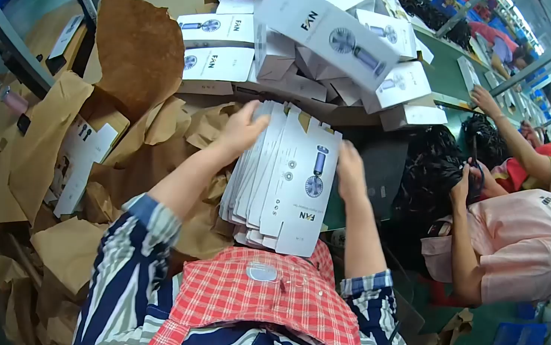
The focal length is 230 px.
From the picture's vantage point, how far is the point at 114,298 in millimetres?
164

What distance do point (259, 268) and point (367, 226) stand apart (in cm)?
21.4

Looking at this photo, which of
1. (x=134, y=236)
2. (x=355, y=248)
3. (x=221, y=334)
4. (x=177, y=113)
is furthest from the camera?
(x=355, y=248)

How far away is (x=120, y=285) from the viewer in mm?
186

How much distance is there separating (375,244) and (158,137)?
0.418 metres

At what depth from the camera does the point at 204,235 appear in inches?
18.34

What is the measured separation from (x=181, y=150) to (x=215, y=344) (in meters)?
0.392

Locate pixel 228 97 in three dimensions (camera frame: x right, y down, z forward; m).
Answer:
(-0.105, -0.167, 0.491)

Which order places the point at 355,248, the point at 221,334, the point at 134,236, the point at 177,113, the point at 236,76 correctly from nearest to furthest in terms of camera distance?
the point at 221,334
the point at 134,236
the point at 177,113
the point at 355,248
the point at 236,76

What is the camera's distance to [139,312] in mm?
171

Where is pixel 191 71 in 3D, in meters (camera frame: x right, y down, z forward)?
(-0.185, -0.229, 0.459)

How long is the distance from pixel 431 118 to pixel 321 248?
0.486m

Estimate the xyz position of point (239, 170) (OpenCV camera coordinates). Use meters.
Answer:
(-0.072, -0.005, 0.456)

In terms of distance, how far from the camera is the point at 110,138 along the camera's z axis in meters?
0.392

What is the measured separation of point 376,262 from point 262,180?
0.872 ft

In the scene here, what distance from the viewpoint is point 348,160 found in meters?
0.436

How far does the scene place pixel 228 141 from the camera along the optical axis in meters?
0.333

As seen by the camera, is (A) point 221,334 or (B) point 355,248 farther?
(B) point 355,248

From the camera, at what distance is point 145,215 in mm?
273

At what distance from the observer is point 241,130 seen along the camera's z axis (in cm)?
34.5

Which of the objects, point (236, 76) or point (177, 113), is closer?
point (177, 113)

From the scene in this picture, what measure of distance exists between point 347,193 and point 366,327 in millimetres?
245
